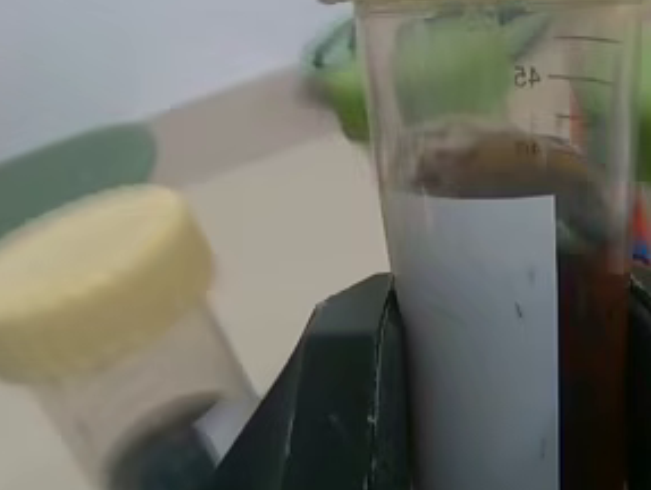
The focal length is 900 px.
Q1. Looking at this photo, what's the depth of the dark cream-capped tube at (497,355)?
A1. 7.8 cm

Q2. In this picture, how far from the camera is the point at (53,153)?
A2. 66.7 cm

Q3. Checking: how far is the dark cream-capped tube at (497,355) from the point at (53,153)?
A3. 62.9 cm

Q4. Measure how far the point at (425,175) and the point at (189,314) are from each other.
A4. 7.1 cm

